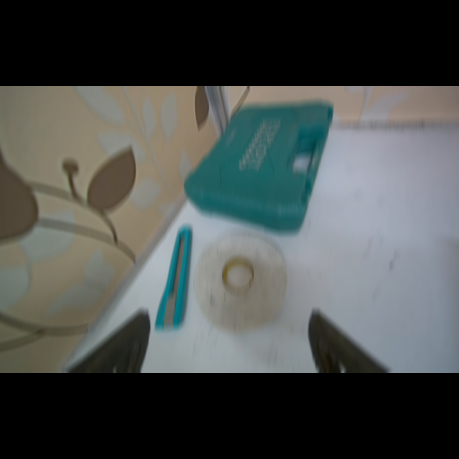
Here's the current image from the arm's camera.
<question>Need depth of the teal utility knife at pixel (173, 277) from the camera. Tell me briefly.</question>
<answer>Looks like 22.8 cm.</answer>
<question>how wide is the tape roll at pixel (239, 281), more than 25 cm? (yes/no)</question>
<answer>no</answer>
